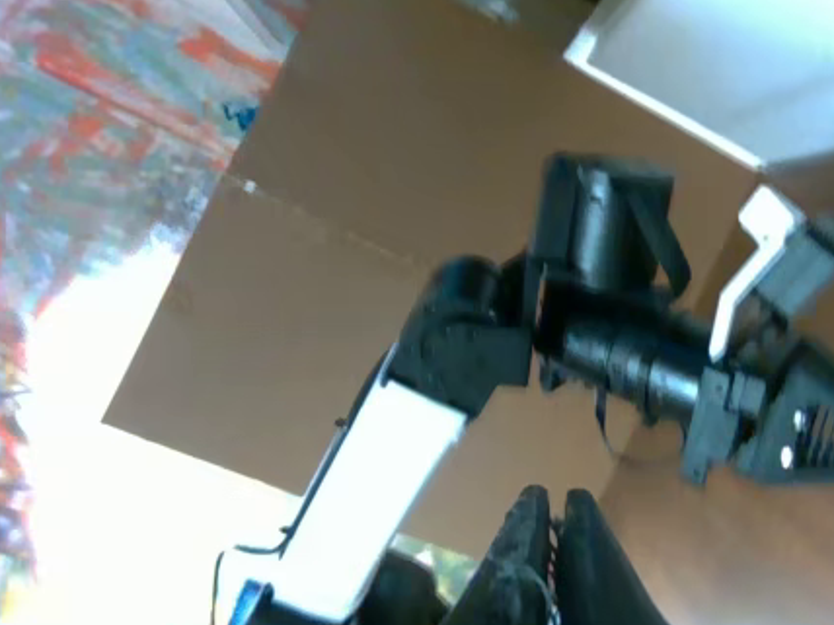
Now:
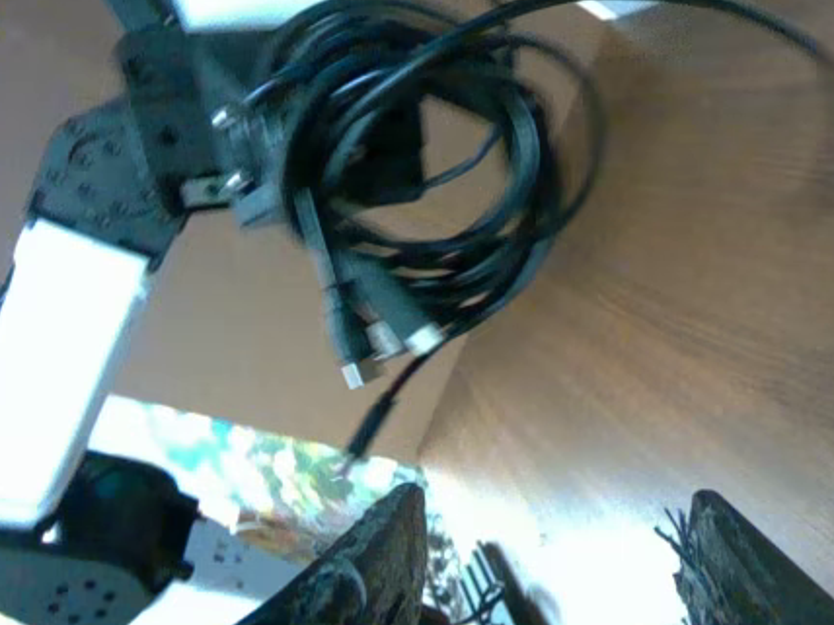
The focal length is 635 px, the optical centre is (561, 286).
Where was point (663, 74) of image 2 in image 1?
hidden
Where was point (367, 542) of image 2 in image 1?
on the gripper
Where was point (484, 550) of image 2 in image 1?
out of view
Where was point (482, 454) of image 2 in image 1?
hidden
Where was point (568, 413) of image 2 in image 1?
[721, 558]
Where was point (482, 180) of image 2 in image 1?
hidden
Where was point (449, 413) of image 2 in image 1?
hidden
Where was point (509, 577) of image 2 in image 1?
out of view
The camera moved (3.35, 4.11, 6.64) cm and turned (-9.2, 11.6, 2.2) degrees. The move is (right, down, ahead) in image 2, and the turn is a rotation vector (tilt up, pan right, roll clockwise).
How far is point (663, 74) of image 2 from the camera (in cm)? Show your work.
Same point in image 1: hidden, so can't triangulate
Depth by eye: about 82.4 cm
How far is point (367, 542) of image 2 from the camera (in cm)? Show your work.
Same point in image 1: it moves with the camera, so can't triangulate
Depth by eye: about 7.2 cm
